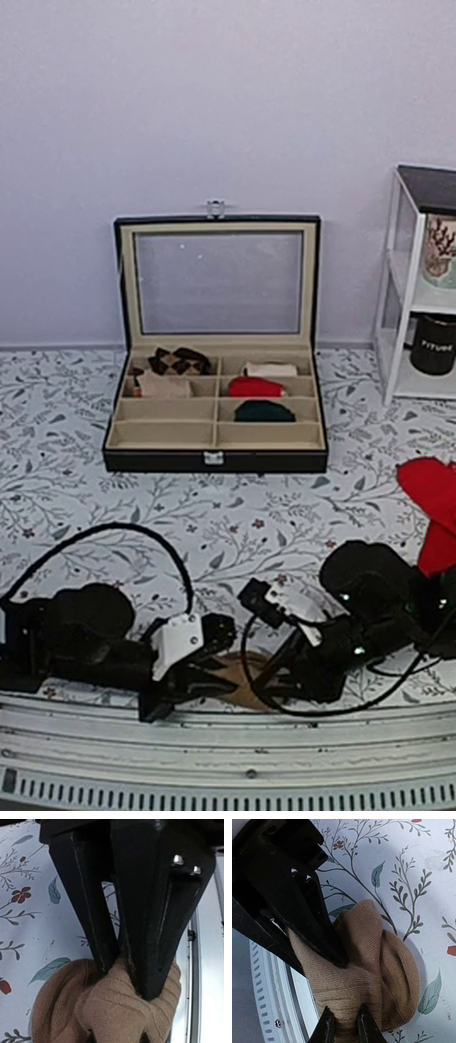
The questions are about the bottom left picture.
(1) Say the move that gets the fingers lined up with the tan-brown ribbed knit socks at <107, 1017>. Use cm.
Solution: Left 0.4 centimetres, up 2.2 centimetres
